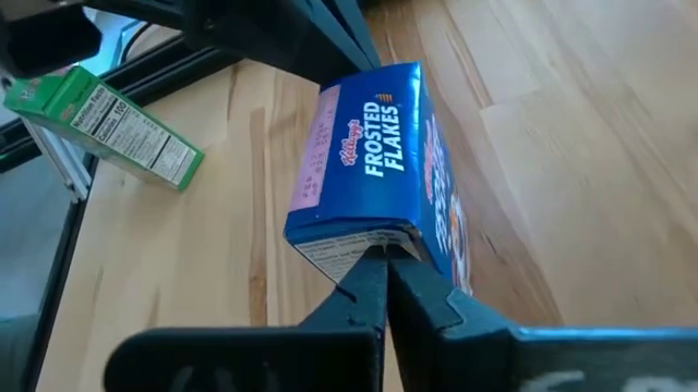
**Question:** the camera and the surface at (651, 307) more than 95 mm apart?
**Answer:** yes

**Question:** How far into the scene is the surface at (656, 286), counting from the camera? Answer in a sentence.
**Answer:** The z-distance from the camera to the surface at (656, 286) is 172 mm.

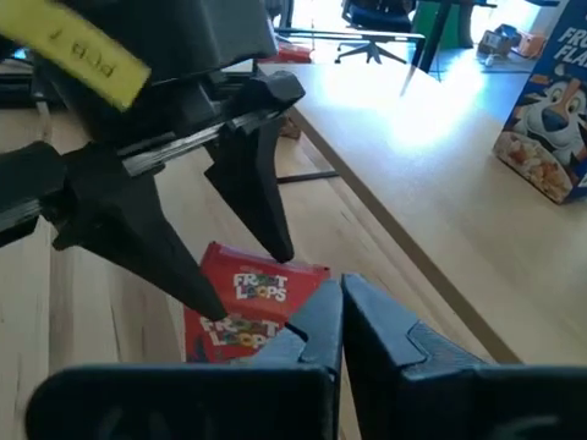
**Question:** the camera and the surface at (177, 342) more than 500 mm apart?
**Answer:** no

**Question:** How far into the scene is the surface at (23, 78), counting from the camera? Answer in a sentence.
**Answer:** The z-distance from the camera to the surface at (23, 78) is 576 mm.

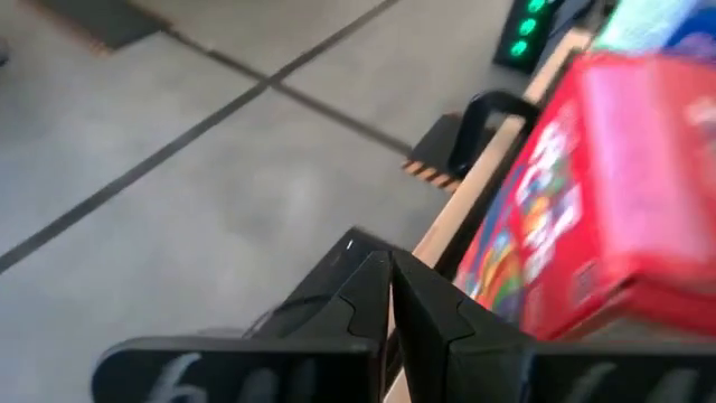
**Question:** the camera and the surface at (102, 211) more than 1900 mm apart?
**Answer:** no

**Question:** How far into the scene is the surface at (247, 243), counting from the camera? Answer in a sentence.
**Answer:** The z-distance from the camera to the surface at (247, 243) is 1360 mm.

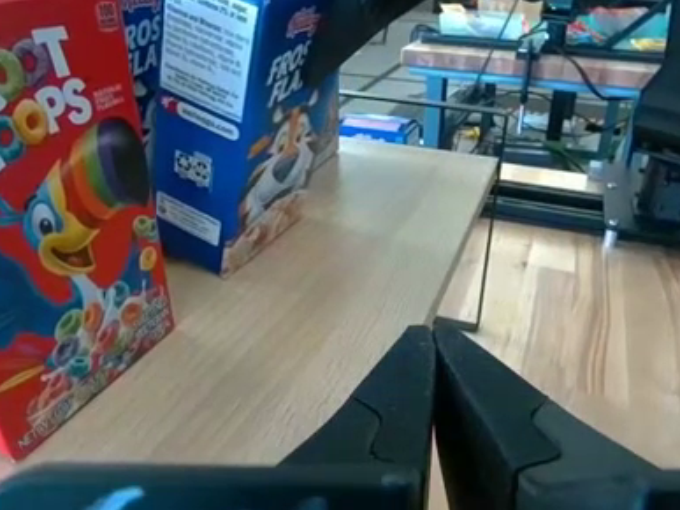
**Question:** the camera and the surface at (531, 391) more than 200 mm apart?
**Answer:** no

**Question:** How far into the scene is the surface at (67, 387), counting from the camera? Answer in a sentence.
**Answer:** The z-distance from the camera to the surface at (67, 387) is 180 mm.

